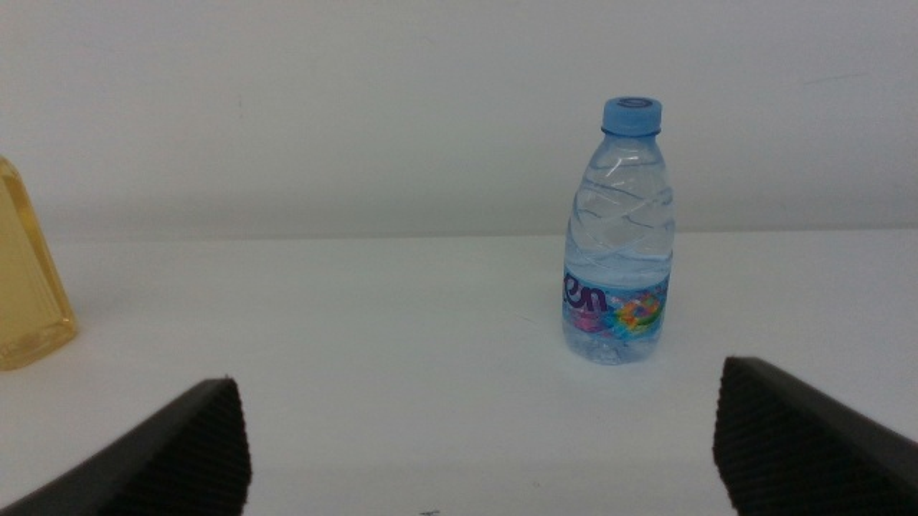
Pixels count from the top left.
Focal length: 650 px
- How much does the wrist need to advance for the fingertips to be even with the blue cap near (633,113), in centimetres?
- About 26.3 centimetres.
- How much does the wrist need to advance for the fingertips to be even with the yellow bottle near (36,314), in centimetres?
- About 30.7 centimetres.
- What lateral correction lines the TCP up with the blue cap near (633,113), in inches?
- Maybe 3.5 inches to the right.
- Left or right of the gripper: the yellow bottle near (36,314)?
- Pretty sure it's left.
